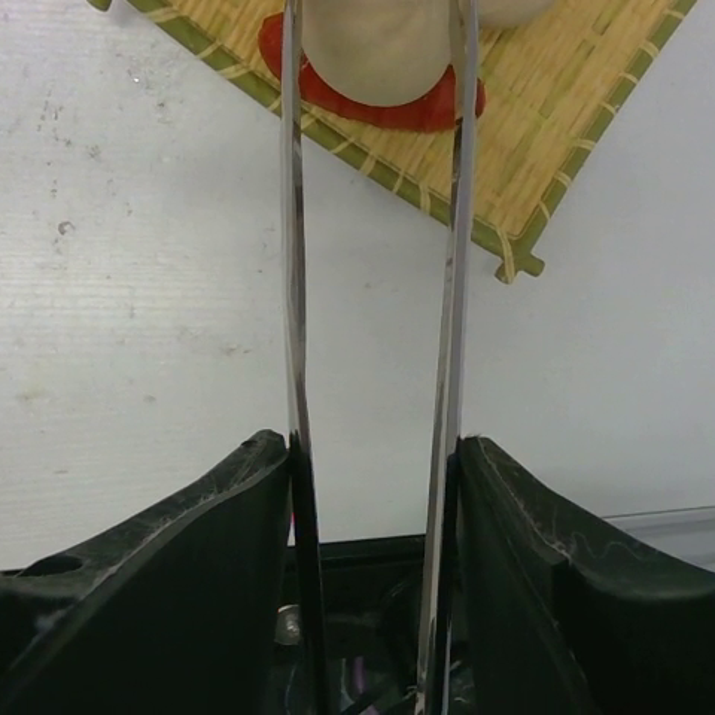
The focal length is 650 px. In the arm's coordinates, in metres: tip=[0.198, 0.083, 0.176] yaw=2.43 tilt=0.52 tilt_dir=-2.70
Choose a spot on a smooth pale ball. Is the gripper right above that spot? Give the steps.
Smooth pale ball: at (376, 40)
Spot straight below the gripper: (293, 257)
Offset right in the picture ~ 0.023 m
Offset up in the picture ~ 0.087 m
Picture right, in the arm's axes = (cos(yaw), sin(yaw)) = (cos(2.43), sin(2.43)) = (-0.757, 0.653)
Picture up, in the arm's axes = (-sin(yaw), cos(yaw)) = (-0.653, -0.757)
Move = offset right * picture right + offset up * picture up = 0.023 * (-0.757, 0.653) + 0.087 * (-0.653, -0.757) = (-0.074, -0.051) m
New position = tip + move = (0.198, 0.083) + (-0.074, -0.051) = (0.124, 0.032) m
Length of the move = sqrt((-0.074)**2 + (-0.051)**2) = 0.090 m
Lined up (within 0.02 m)? 0.090 >= 0.02, so no
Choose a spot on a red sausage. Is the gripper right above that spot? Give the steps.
Red sausage: at (428, 115)
Spot straight below the gripper: (293, 257)
Offset right in the picture ~ 0.055 m
Offset up in the picture ~ 0.062 m
Picture right, in the arm's axes = (cos(yaw), sin(yaw)) = (cos(2.43), sin(2.43)) = (-0.757, 0.653)
Picture up, in the arm's axes = (-sin(yaw), cos(yaw)) = (-0.653, -0.757)
Move = offset right * picture right + offset up * picture up = 0.055 * (-0.757, 0.653) + 0.062 * (-0.653, -0.757) = (-0.082, -0.011) m
New position = tip + move = (0.198, 0.083) + (-0.082, -0.011) = (0.116, 0.072) m
Length of the move = sqrt((-0.082)**2 + (-0.011)**2) = 0.083 m
Lined up (within 0.02 m)? 0.083 >= 0.02, so no
